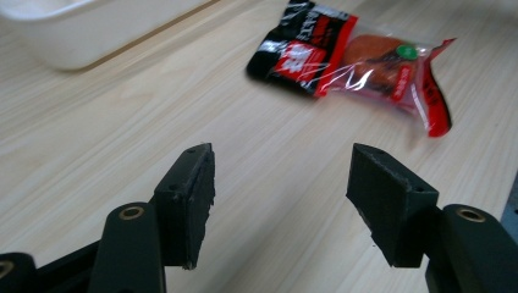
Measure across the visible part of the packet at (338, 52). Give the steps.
Physical size ≈ 14.4 cm
Opposite edges: (271, 30), (437, 86)
Size in pixels = √((437 − 271)² + (86 − 30)²) = 175 px
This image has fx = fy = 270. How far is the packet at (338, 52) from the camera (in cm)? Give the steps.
Depth = focal length × physical size ÷ size in pixels = 270 × 14.4 ÷ 175 = 22.2 cm
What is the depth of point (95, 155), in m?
0.169
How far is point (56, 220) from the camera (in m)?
0.148
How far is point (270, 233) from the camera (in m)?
0.155
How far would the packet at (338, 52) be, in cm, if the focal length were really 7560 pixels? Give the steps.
Depth = focal length × physical size ÷ size in pixels = 7560 × 14.4 ÷ 175 = 622.1 cm
